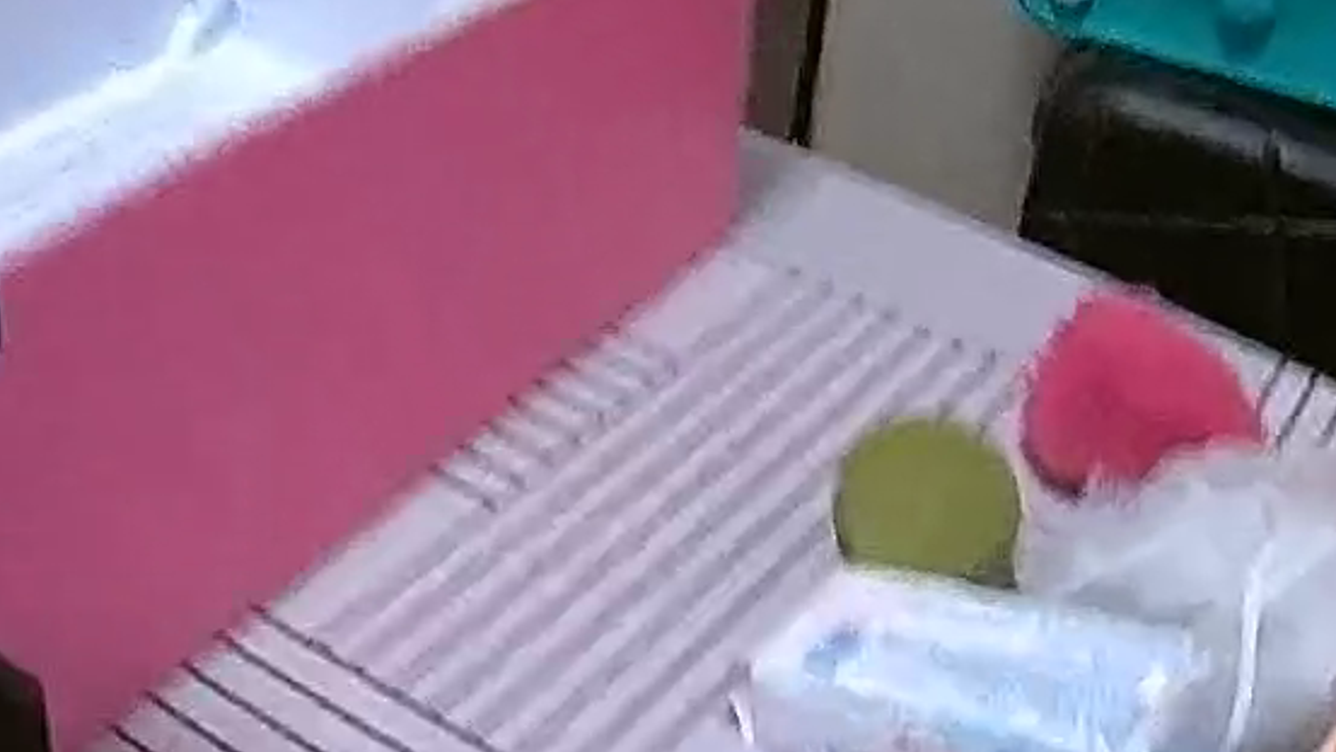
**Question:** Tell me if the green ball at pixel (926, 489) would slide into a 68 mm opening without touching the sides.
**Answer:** Yes.

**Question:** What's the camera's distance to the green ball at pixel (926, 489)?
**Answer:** 36.1 cm.

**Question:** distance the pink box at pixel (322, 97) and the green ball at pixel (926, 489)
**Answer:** 14.4 cm.

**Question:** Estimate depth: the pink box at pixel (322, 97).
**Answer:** 32.6 cm.

